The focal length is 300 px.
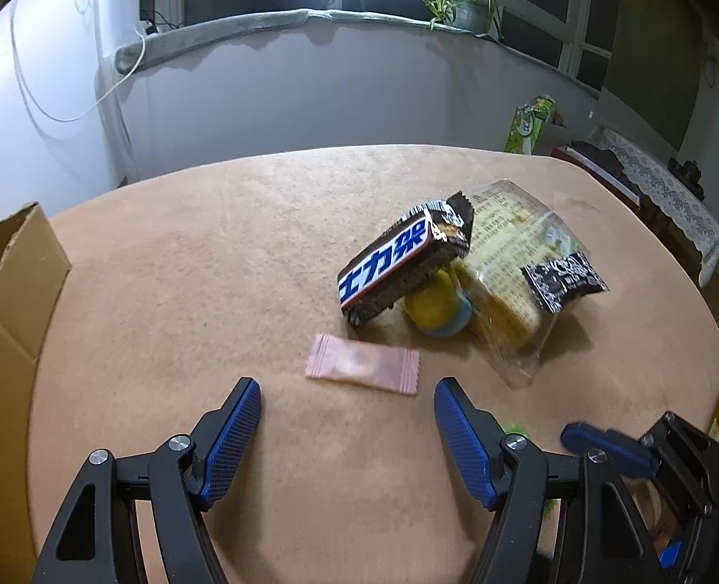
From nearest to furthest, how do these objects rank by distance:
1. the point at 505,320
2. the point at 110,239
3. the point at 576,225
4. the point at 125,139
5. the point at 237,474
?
the point at 237,474
the point at 505,320
the point at 110,239
the point at 576,225
the point at 125,139

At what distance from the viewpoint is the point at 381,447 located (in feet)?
0.348

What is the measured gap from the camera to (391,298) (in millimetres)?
130

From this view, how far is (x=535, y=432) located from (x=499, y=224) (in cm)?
10.8

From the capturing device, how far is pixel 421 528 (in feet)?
0.275

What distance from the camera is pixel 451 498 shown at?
0.092 m

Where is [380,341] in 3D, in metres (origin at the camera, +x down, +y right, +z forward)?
(0.023, 0.010, 0.140)

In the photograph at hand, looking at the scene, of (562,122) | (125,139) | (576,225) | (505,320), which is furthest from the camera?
(562,122)

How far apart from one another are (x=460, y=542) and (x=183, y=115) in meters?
0.763

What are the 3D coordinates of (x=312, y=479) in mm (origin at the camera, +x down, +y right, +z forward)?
(69, -17, 95)

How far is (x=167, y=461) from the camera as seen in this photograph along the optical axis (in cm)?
6.0

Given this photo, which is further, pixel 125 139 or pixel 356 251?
pixel 125 139

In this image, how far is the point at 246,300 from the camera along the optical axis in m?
0.150

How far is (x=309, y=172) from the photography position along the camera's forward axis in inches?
9.76

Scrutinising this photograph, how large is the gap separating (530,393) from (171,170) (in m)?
0.772

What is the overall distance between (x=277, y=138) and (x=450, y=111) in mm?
465

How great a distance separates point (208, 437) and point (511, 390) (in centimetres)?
12.8

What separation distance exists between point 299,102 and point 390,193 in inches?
20.09

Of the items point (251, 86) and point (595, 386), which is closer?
point (595, 386)

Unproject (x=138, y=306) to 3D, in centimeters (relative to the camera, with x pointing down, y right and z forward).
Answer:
(0.7, -12.7, 14.0)

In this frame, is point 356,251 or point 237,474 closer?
point 237,474

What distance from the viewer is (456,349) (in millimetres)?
139

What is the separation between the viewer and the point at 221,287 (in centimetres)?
15.5
